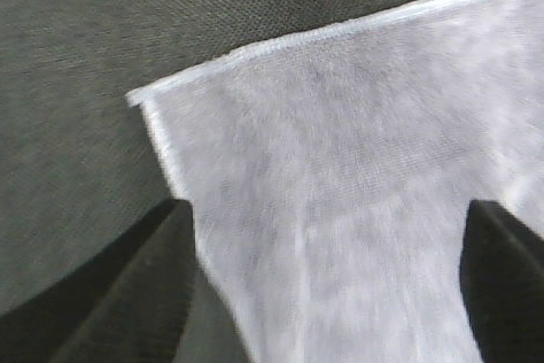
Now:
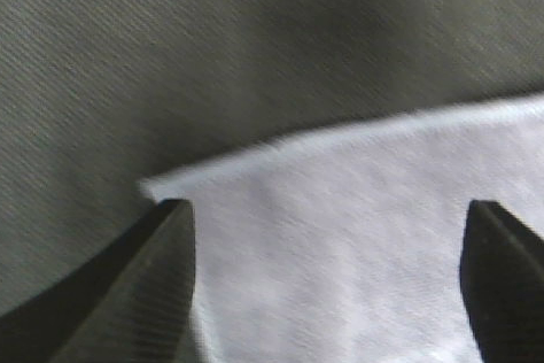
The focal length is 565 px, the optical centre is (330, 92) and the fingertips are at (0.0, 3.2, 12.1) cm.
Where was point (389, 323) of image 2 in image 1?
[333, 187]
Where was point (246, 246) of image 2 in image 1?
[210, 133]
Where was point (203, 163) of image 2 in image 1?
[174, 75]
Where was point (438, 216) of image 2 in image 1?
[367, 98]
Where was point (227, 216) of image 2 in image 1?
[195, 112]
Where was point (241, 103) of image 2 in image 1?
[201, 27]
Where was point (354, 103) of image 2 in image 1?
[290, 17]
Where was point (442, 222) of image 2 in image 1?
[370, 103]
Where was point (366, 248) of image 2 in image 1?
[309, 128]
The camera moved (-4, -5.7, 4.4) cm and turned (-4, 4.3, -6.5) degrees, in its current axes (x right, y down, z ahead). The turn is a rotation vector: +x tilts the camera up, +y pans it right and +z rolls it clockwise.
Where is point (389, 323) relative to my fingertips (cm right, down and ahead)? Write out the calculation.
Same point in image 1: (333, 187)
Lens distortion: small
With the camera's turn undone = (333, 187) rotated by (4, -4.3, 6.5) degrees = (282, 144)
Shift in y = 144 − 323 = -179 px
Pixels from centre = 144 − 92 = 52 px
Depth = (focal length × move down − pixels from centre × move ahead) ÷ shift = (565 × (-5.7) − 52 × 4.4) ÷ (-179) = (-3220.5 − 228.8) ÷ (-179) = -3449.3 ÷ (-179) = 19.3 cm
Right of the camera = (x − centre x) × depth ÷ focal length = (389 − 330) × 19.3 ÷ 565 = 2.0 cm
Down from the camera = (y − centre y) × depth ÷ focal length = (323 − 92) × 19.3 ÷ 565 = 7.9 cm
Offset = (right, down, depth) − fingertips = (2.0, 7.9, 19.3) − (0.0, 3.2, 12.1) = (2.0, 4.7, 7.2) cm
Between the fingers? no
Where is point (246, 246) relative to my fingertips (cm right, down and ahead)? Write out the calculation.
Same point in image 1: (210, 133)
Lens distortion: small
With the camera's turn undone = (210, 133) rotated by (4, -4.3, 6.5) degrees = (163, 77)
Shift in y = 77 − 246 = -169 px
Pixels from centre = 77 − 92 = -15 px
Depth = (focal length × move down − pixels from centre × move ahead) ÷ shift = (565 × (-5.7) − (-15) × 4.4) ÷ (-169) = (-3220.5 − (-66)) ÷ (-169) = -3154.5 ÷ (-169) = 18.7 cm
Right of the camera = (x − centre x) × depth ÷ focal length = (246 − 330) × 18.7 ÷ 565 = -2.8 cm
Down from the camera = (y − centre y) × depth ÷ focal length = (246 − 92) × 18.7 ÷ 565 = 5.1 cm
Offset = (right, down, depth) − fingertips = (-2.8, 5.1, 18.7) − (0.0, 3.2, 12.1) = (-2.8, 1.9, 6.6) cm
Between the fingers? no
